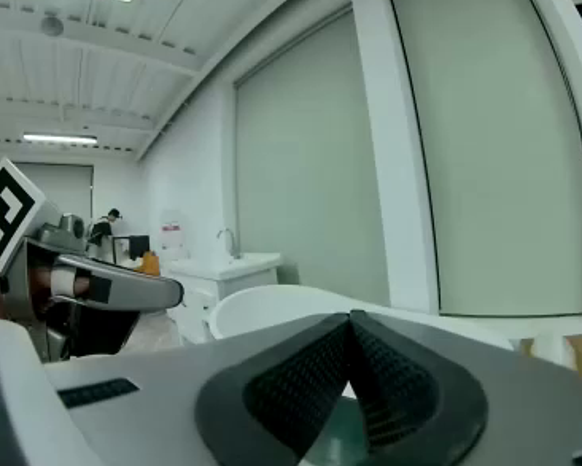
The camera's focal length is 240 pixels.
Q1. Distance between point (442, 126) and point (511, 334) please
Use cm. Answer in JSON.
A1. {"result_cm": 103.9}

Q2. Compute the depth of point (511, 334) in camera coordinates. Use cm. Answer in JSON.
A2. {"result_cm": 73.5}

Q3. What distance is point (406, 18) from the camera at in cm? Answer in JSON.
A3. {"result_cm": 95.2}

Q4. Tell me how far into the scene point (256, 94) sits, measured from the camera. Use cm. Answer in JSON.
A4. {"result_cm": 199.8}

Q5. What's nearer the camera in this picture, point (234, 223) or point (436, 96)? Answer in JSON.
A5. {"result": "point (436, 96)"}

Q6. depth of point (442, 126)
Use cm. Answer in JSON.
A6. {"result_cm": 94.5}

Q7. Work out how far point (425, 277) is from the camera's viewpoint. Use cm. Answer in JSON.
A7. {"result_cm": 98.3}

